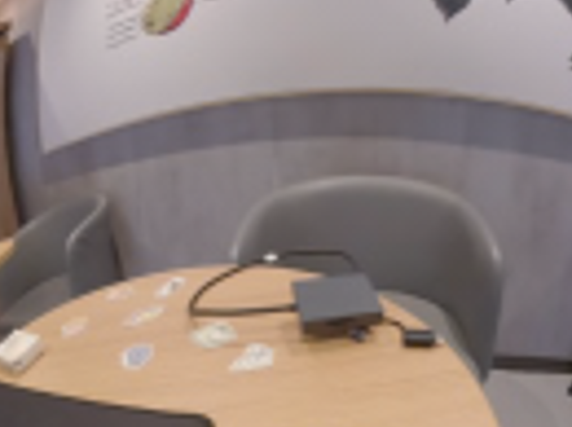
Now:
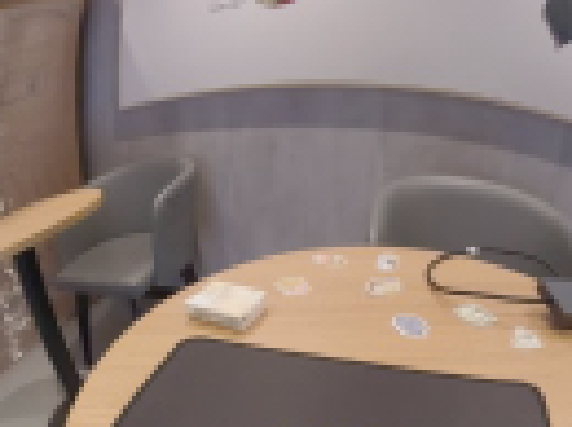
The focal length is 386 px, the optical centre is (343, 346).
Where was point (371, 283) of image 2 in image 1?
[136, 314]
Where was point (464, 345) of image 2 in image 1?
[174, 373]
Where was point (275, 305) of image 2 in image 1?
[49, 347]
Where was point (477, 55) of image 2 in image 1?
[360, 45]
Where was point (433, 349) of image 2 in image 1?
[139, 381]
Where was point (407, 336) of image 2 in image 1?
[126, 368]
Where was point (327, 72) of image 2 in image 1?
[215, 91]
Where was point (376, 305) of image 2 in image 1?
[122, 338]
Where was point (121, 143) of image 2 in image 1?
[48, 186]
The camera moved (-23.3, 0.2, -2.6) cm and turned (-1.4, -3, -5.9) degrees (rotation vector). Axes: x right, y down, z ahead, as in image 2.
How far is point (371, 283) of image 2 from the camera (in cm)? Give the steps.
In image 1: (136, 314)
Lens distortion: too large to triangulate
Depth by eye ≈ 41.7 cm
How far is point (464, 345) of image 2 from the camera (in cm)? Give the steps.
In image 1: (174, 373)
Lens distortion: too large to triangulate
Depth by eye ≈ 33.2 cm
